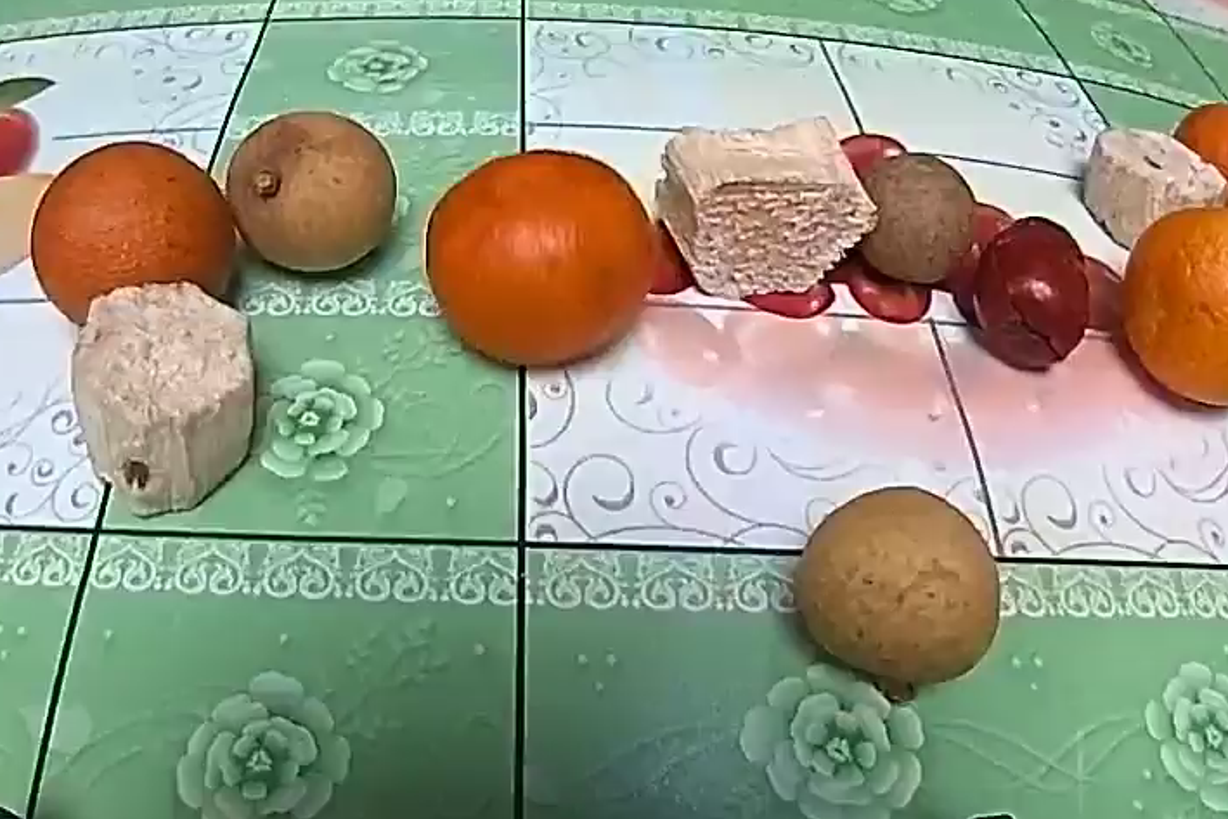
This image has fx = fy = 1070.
<question>Does the kiwi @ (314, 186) lie within pixel columns width / 2 to width?</question>
<answer>no</answer>
<question>After a horizontal mirror of the image, is the kiwi found to the left or right of the glossy red fruit @ (1026, 279)?</question>
<answer>right</answer>
